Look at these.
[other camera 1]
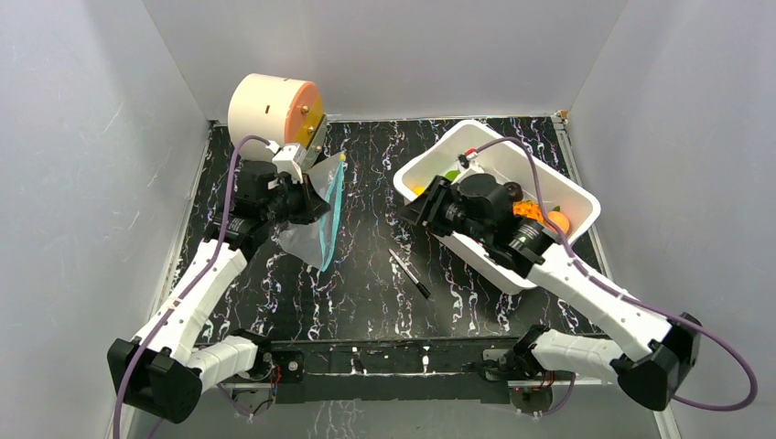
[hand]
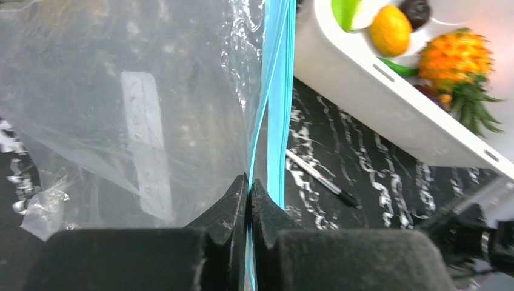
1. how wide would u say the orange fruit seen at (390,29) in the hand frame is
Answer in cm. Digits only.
8.2
